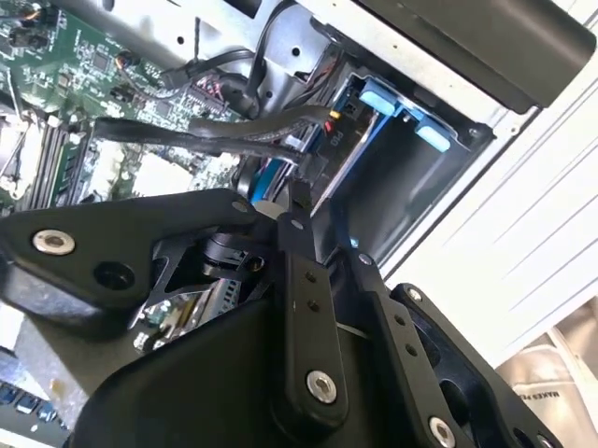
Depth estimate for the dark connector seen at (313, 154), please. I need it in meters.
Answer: Approx. 0.187 m.
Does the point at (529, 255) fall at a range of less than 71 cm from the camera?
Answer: Yes.
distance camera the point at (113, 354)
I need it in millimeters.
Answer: Approx. 66 mm.
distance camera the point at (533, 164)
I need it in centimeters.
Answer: Approx. 33.0 cm.
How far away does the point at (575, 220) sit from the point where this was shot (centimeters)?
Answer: Approx. 35.3 cm.
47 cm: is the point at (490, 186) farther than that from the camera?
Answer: No.
